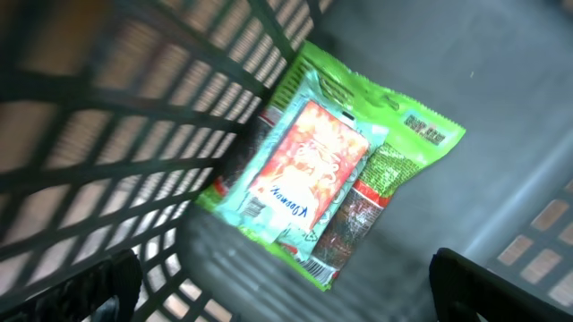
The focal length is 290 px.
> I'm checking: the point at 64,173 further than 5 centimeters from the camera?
yep
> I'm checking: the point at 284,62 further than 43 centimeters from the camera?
nope
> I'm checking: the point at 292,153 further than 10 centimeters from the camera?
yep
